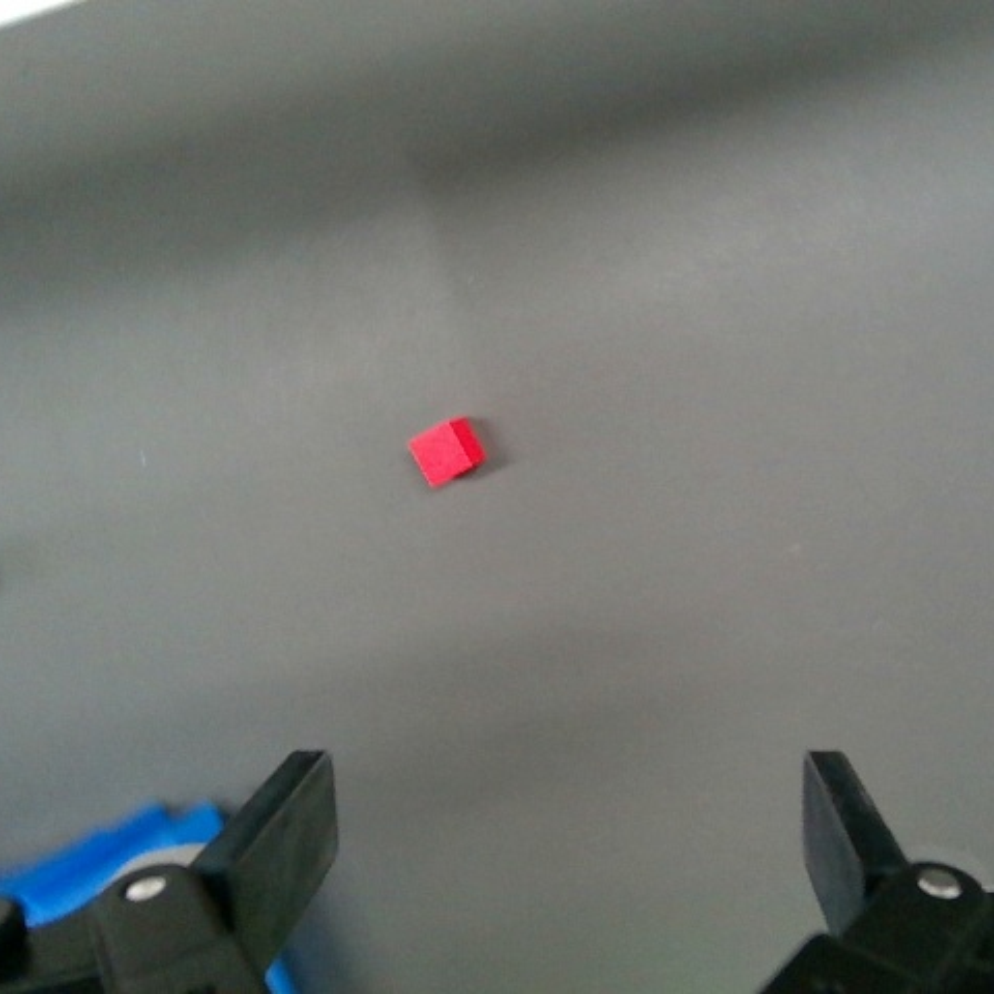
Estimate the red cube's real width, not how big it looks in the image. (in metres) 0.048
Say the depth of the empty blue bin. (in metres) 0.597
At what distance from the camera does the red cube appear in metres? 0.575
